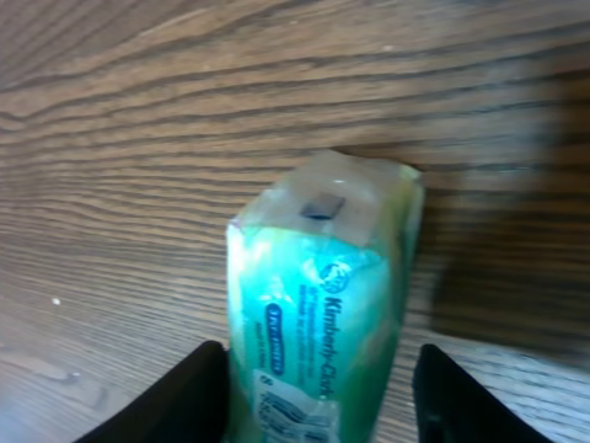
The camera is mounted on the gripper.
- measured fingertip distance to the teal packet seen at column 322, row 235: 4 cm
